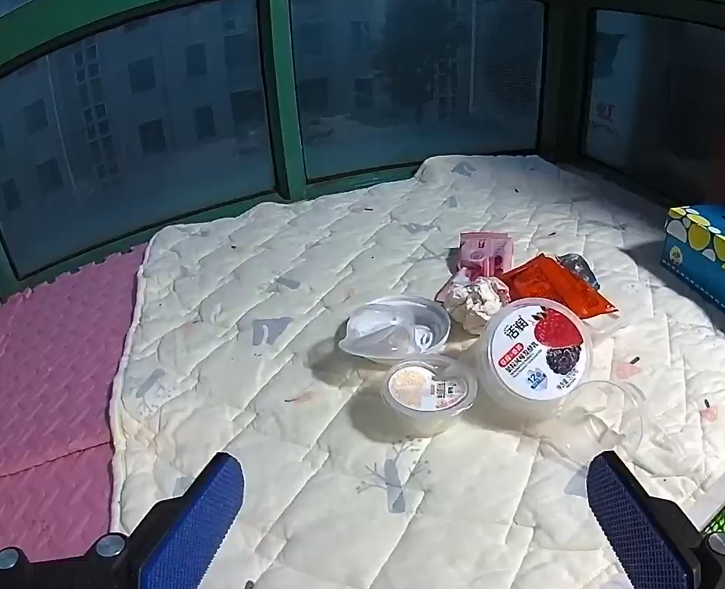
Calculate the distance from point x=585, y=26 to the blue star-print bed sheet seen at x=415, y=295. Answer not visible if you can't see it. not visible
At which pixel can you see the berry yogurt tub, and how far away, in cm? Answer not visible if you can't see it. x=534, y=361, 29.1 cm
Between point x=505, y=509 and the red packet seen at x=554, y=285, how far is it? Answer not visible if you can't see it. 22.3 cm
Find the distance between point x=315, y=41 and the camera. 65.0 cm
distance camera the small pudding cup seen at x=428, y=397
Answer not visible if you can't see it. 29.2 cm
